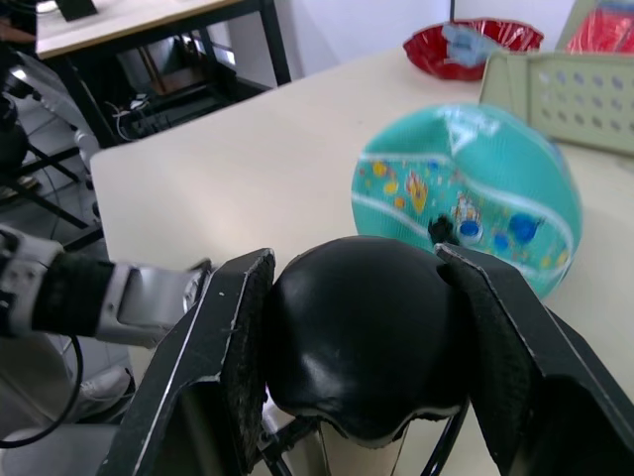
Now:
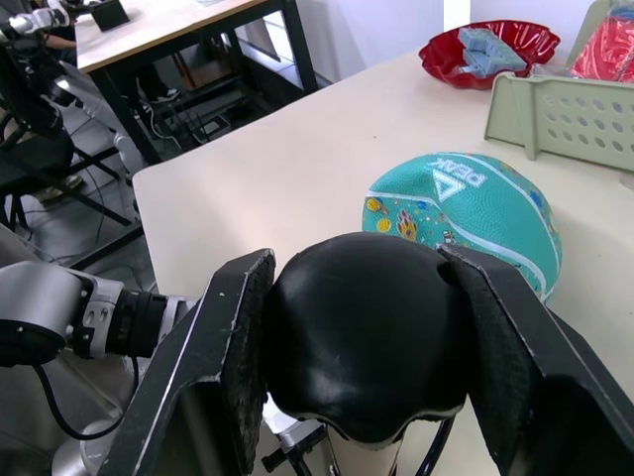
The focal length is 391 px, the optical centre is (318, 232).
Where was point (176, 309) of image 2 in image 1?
[128, 277]
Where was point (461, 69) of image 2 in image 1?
[447, 60]
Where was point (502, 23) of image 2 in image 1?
[484, 21]
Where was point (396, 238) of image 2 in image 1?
moved
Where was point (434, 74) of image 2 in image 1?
[419, 66]
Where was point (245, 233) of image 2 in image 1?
[216, 215]
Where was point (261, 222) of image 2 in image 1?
[234, 204]
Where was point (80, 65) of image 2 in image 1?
[40, 50]
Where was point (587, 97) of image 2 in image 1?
[587, 73]
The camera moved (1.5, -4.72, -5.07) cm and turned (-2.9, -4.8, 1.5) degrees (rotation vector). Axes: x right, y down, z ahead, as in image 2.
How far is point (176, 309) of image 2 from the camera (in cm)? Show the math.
In image 1: (128, 277)
Lens distortion: small
Corrected for the turn = (128, 277) rotated by (2.9, 4.8, -1.5) degrees = (169, 260)
Shift in y = 260 - 309 = -49 px
Pixels from centre = 260 - 232 = 28 px
Depth = (focal length * move down - pixels from centre * move ahead) / shift = (391 * (-4.72) - 28 * (-5.07)) / (-49) = (-1845.52 - (-141.96)) / (-49) = -1703.56 / (-49) = 34.8 cm
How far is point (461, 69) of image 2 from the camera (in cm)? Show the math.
In image 1: (447, 60)
Lens distortion: small
Corrected for the turn = (447, 60) rotated by (2.9, 4.8, -1.5) degrees = (483, 26)
Shift in y = 26 - 69 = -43 px
Pixels from centre = 26 - 232 = -206 px
Depth = (focal length * move down - pixels from centre * move ahead) / shift = (391 * (-4.72) - (-206) * (-5.07)) / (-43) = (-1845.52 - 1044.42) / (-43) = -2889.94 / (-43) = 67.2 cm
